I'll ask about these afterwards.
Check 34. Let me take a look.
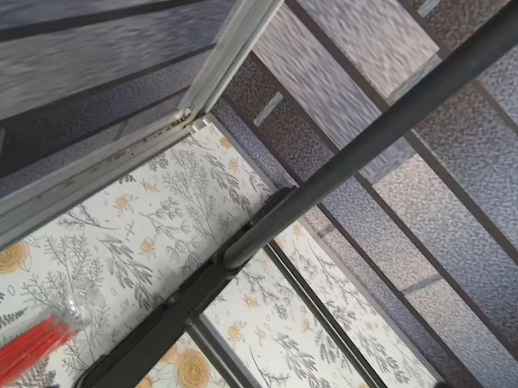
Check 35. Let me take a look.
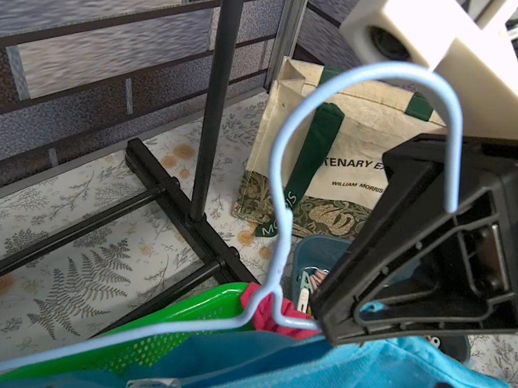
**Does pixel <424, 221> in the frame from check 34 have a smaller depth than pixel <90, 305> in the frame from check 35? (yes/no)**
no

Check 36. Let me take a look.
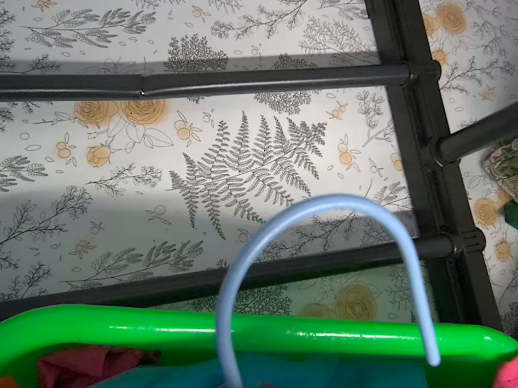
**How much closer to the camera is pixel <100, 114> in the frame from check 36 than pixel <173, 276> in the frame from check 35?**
22.9 cm

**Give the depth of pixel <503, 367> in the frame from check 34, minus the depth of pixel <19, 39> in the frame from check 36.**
29.7 cm

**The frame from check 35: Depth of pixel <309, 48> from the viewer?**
around 86.7 cm

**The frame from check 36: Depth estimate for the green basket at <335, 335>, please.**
around 22.0 cm

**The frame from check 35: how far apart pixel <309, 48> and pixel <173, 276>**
around 59.5 cm

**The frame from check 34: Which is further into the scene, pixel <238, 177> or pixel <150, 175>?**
pixel <238, 177>

